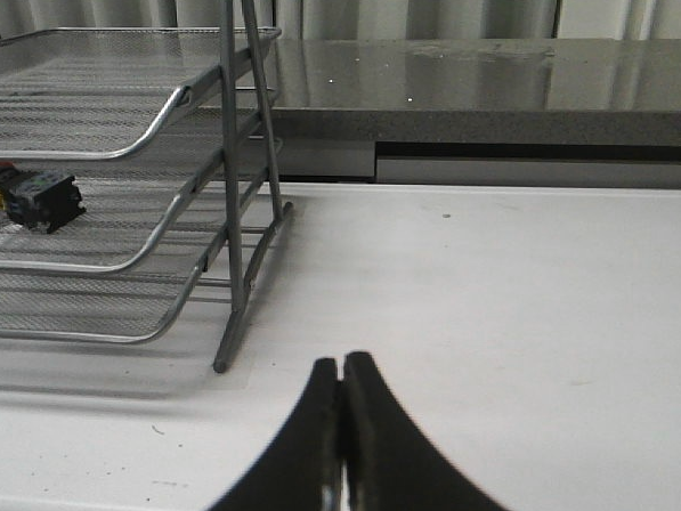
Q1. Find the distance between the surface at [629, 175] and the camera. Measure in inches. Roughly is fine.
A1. 26 in

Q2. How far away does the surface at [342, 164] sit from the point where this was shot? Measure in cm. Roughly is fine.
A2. 69 cm

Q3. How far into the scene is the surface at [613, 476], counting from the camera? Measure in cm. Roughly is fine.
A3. 31 cm

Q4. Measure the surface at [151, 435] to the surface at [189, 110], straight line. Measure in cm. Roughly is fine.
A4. 20 cm

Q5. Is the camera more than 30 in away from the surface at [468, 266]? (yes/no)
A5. no

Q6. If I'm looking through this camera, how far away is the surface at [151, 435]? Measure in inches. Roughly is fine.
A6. 14 in

